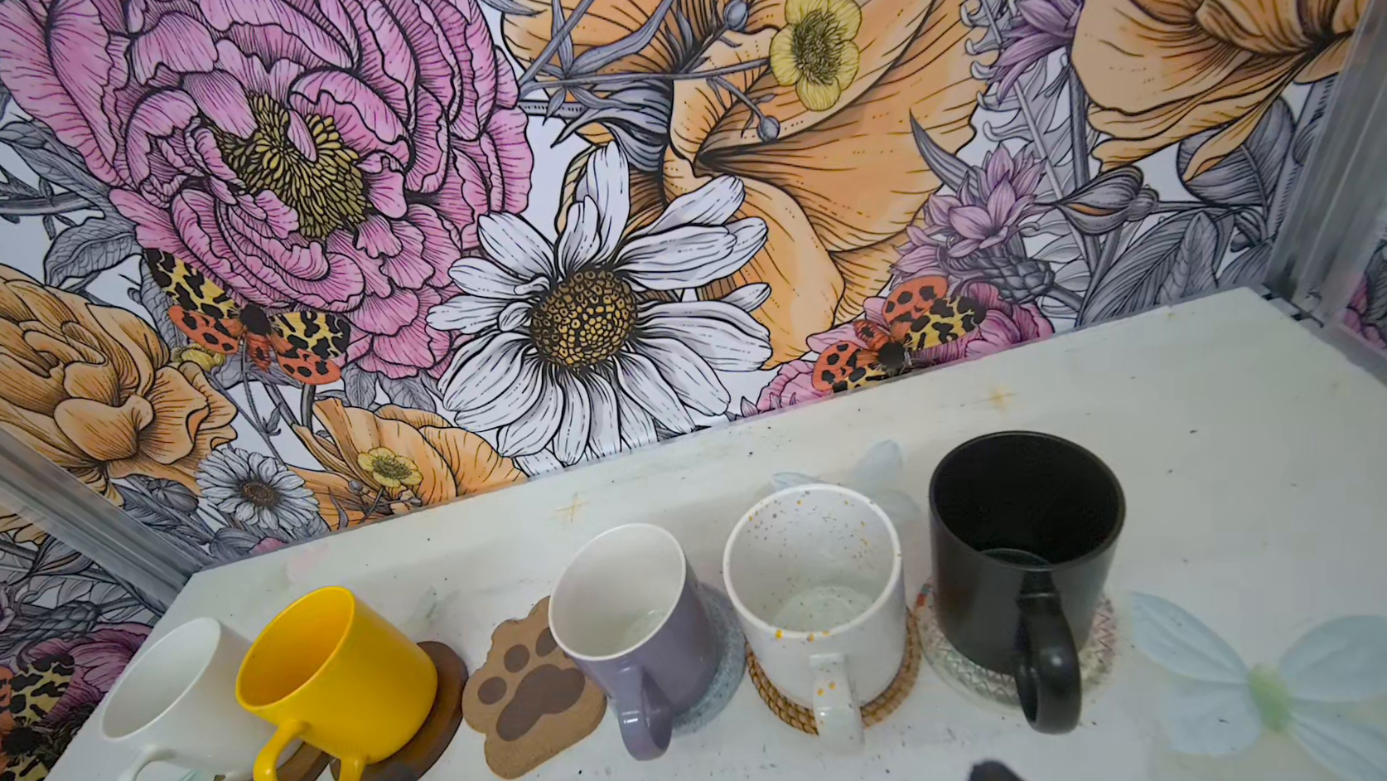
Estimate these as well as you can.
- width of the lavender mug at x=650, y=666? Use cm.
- Roughly 7.2 cm.
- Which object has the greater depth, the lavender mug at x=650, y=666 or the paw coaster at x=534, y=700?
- The farther one is the paw coaster.
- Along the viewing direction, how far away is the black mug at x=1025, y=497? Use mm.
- 303 mm, roughly.
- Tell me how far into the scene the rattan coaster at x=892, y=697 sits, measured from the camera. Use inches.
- The camera is 12.7 in from the rattan coaster at x=892, y=697.
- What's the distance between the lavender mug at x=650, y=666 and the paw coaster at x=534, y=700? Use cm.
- Roughly 14.1 cm in a straight line.
